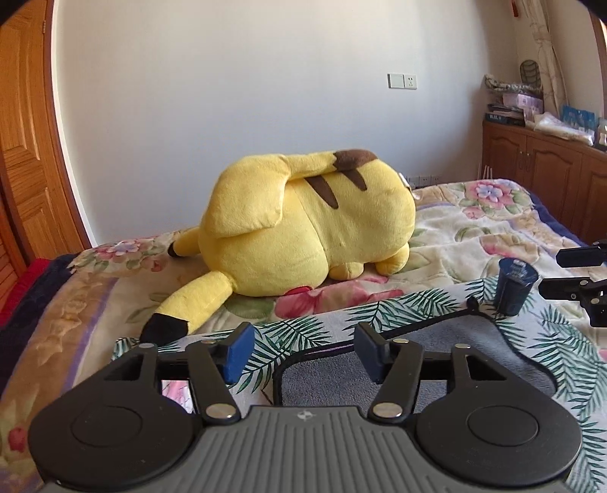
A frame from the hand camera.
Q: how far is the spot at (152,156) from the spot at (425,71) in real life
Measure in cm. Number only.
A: 144.9
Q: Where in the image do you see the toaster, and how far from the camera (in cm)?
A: not in view
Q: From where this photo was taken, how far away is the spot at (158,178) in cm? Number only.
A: 122.2
